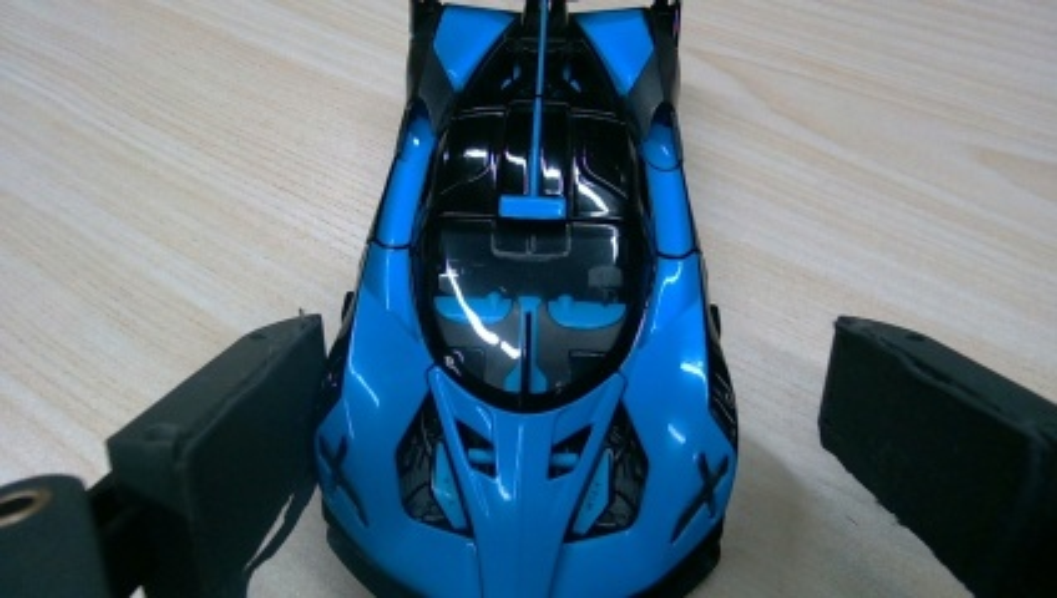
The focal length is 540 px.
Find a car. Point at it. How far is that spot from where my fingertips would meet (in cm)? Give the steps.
Where the fingertips would meet: pixel (570, 330), depth ≈ 11.2 cm
Car: pixel (527, 439), depth ≈ 8.4 cm
Ahead = object depth - fingertip depth = 8.4 - 11.2 = -2.8 cm
Right of the fingertips ≈ -0.9 cm
Down from the fingertips ≈ 1.5 cm
Straight-line distance = √(ahead² + right² + down²) = √((-2.8)² + (-0.9)² + 1.5²) = 3.3 cm
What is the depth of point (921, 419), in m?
0.068
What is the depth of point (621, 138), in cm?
10.7
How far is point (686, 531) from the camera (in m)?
0.080
